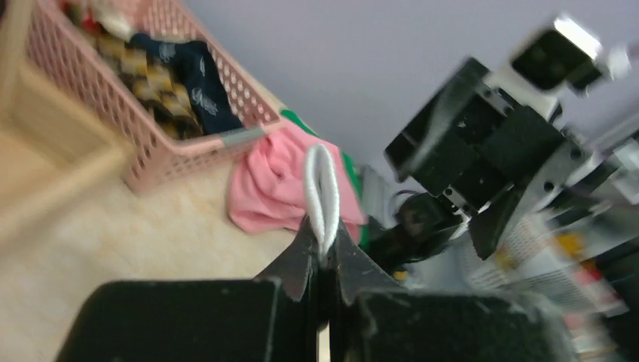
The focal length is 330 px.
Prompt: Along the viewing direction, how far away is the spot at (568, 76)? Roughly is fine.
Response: 24 centimetres

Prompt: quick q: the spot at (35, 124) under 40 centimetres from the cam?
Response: yes

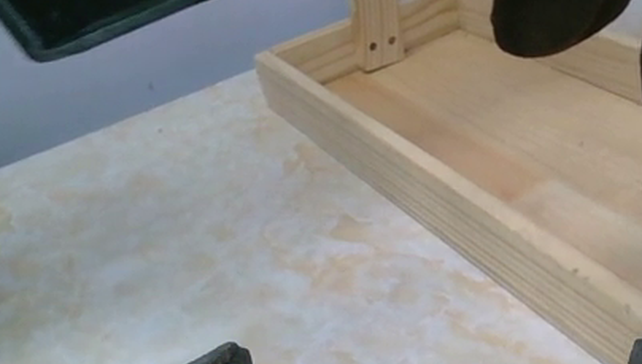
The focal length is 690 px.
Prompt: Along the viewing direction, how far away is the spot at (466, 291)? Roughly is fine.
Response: 42 centimetres

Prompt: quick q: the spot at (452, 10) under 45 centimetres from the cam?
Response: no

